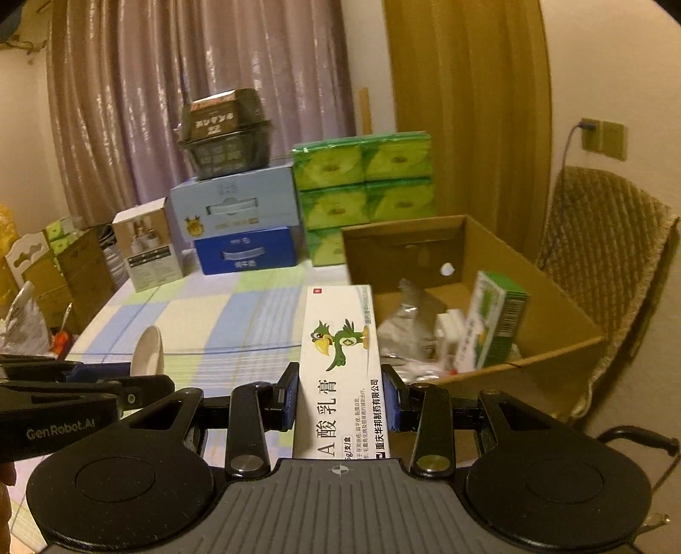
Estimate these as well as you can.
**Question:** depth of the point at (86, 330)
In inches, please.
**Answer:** 21.6 inches, roughly.

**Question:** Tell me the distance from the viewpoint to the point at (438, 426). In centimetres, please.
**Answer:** Roughly 7.1 centimetres.

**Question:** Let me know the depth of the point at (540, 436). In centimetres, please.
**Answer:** It's 5.9 centimetres away.

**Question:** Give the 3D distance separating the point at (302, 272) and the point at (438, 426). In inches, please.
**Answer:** approx 23.8 inches

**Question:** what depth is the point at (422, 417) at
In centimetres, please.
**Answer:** The camera is 7.6 centimetres from the point at (422, 417).

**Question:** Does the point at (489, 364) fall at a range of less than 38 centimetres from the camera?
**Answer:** Yep.

